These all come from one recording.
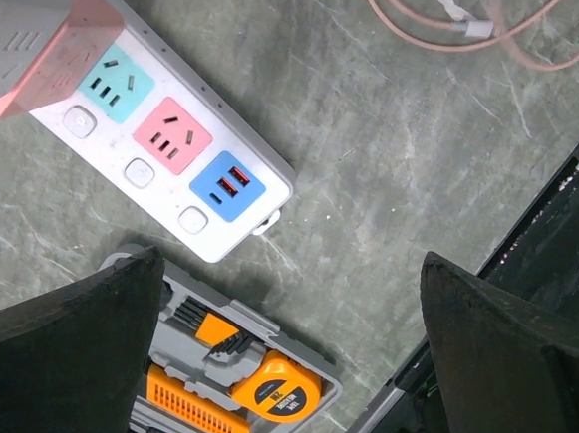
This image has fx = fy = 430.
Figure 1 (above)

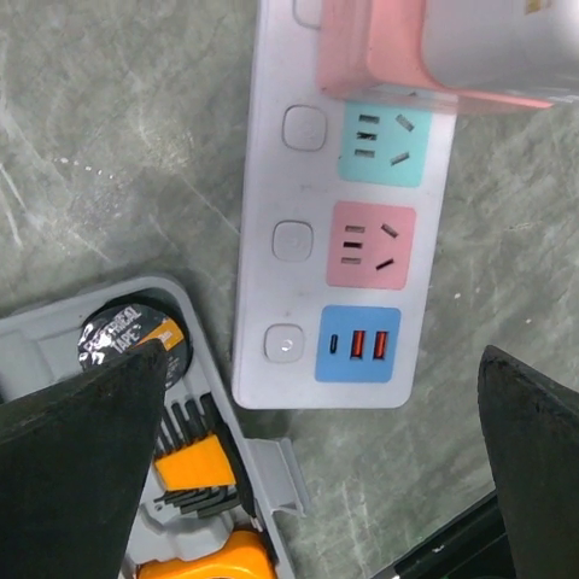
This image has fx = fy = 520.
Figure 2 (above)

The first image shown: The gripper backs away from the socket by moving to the right.
